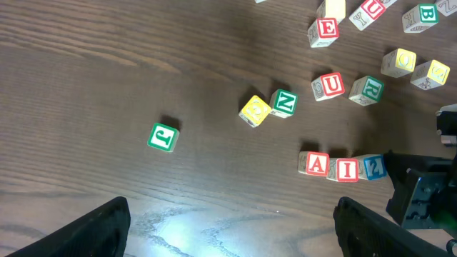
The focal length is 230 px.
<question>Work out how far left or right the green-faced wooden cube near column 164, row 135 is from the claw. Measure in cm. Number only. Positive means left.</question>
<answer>8.1</answer>
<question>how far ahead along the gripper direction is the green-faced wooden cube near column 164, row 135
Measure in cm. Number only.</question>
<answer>18.6</answer>
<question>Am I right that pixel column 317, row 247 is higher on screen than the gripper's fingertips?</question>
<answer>no</answer>
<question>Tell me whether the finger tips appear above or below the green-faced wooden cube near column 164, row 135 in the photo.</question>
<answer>below</answer>
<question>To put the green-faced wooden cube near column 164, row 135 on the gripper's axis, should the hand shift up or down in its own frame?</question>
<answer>down</answer>
